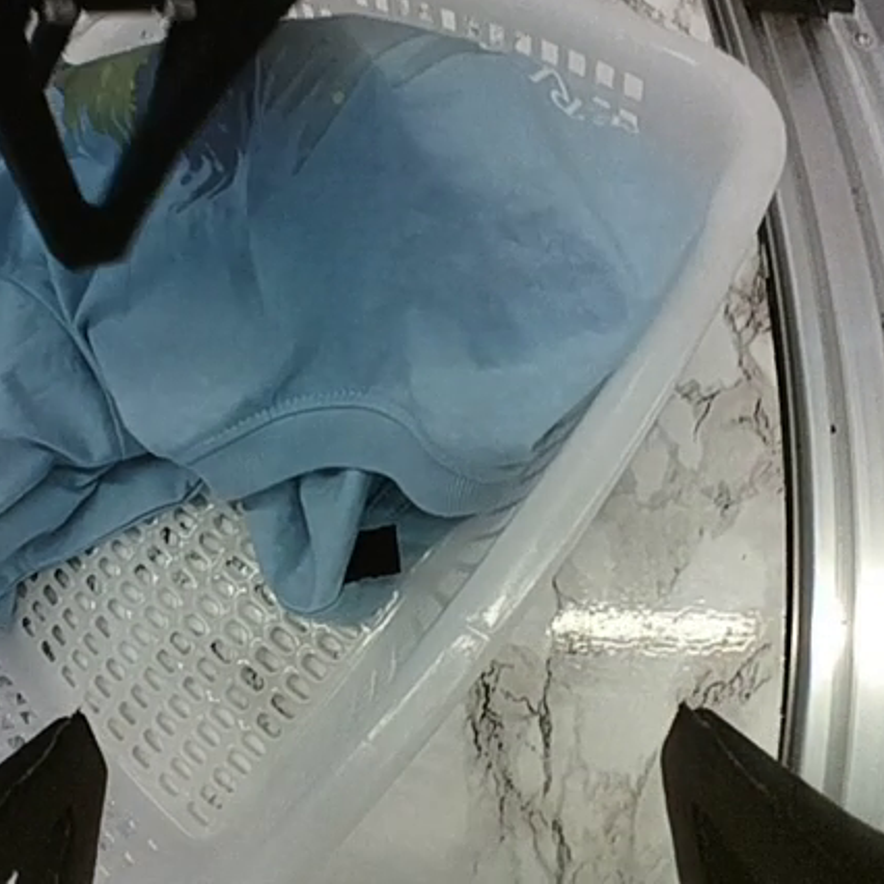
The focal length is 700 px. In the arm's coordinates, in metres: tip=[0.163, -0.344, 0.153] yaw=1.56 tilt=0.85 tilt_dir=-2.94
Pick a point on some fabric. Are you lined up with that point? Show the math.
Fabric: pixel (397, 262)
Where the gripper would land if lowered straight down: (429, 740)
Error right in the picture ≈ -0.005 m
Error up in the picture ≈ 0.115 m
Picture right, in the arm's axes = (cos(yaw), sin(yaw)) = (cos(1.56), sin(1.56)) = (0.011, 1.000)
Picture up, in the arm's axes = (-sin(yaw), cos(yaw)) = (-1.000, 0.011)
Move = error right × picture right + error up × picture up = -0.005 × (0.011, 1.000) + 0.115 × (-1.000, 0.011) = (-0.115, -0.004) m
Goal = tip + move = (0.163, -0.344) + (-0.115, -0.004) = (0.048, -0.348) m
Length of the move = √((-0.115)² + (-0.004)²) = 0.115 m
Lined up (within 0.02 m)? 0.115 ≥ 0.02, so no
